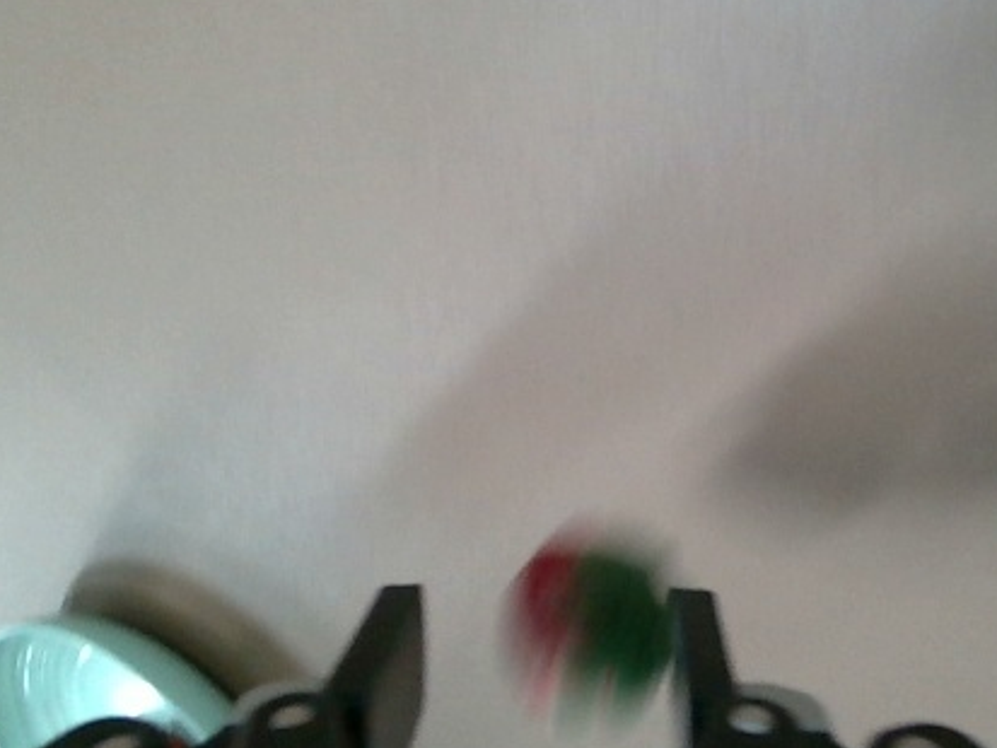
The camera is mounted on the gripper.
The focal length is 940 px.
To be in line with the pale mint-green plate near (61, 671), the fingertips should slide 0.225m left.
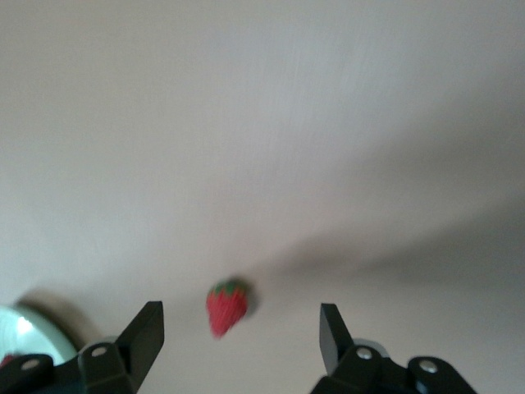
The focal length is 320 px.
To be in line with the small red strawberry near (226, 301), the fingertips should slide 0.018m left.
